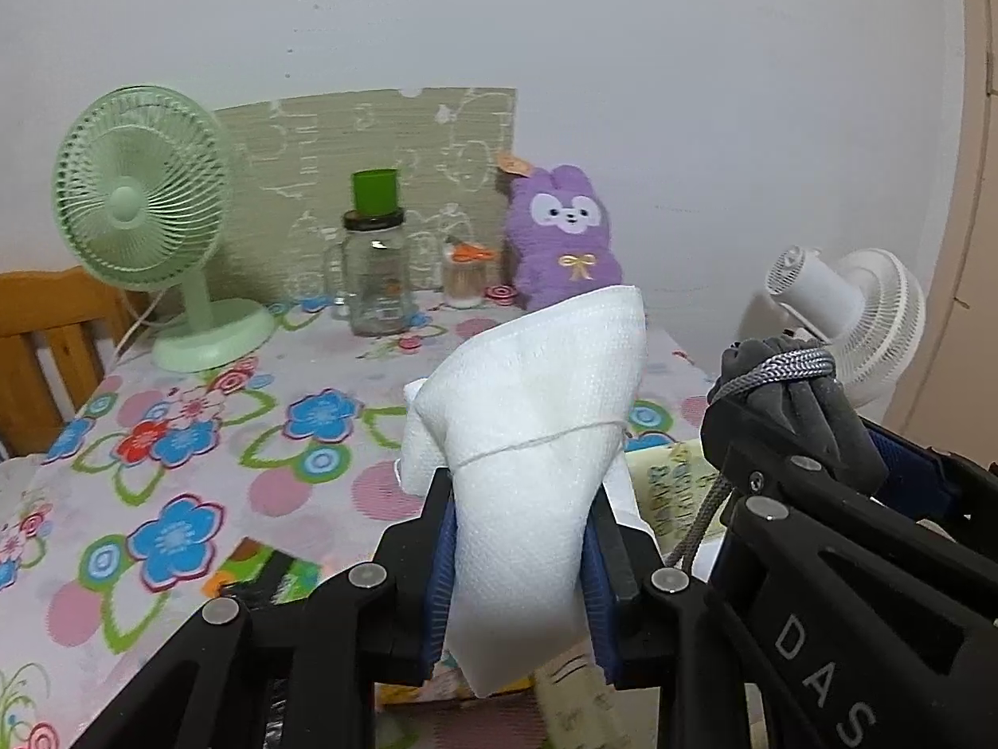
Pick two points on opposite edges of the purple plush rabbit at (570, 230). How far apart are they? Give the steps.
Real span ≈ 12.7 cm
Endpoints: (512, 245), (608, 221)
Span in the image = √((608 − 512)² + (245 − 221)²) = 99 px
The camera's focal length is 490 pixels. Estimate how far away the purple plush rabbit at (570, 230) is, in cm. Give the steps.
Depth = focal length × real span / span in the image = 490 × 12.7 / 99 = 62.9 cm
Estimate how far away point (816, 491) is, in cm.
7.4
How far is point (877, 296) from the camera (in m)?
0.609
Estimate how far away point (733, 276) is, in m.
0.793
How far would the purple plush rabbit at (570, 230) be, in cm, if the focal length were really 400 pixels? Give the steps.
Depth = focal length × real span / span in the image = 400 × 12.7 / 99 = 51.3 cm
